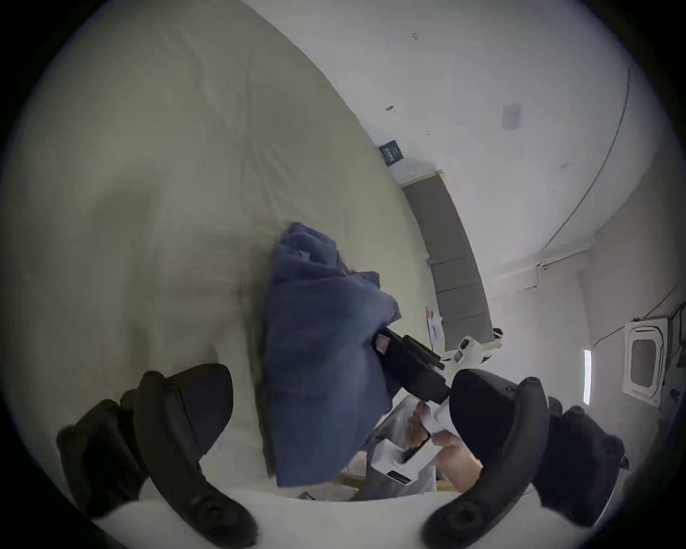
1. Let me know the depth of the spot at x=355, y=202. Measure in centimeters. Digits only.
36.4
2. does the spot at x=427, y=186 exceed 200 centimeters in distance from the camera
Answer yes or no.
No
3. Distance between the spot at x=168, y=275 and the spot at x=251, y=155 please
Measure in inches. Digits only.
5.2
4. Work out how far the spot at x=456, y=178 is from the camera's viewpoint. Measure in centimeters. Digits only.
134.9
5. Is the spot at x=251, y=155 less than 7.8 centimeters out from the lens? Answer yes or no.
No
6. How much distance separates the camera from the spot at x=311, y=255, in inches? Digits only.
7.2
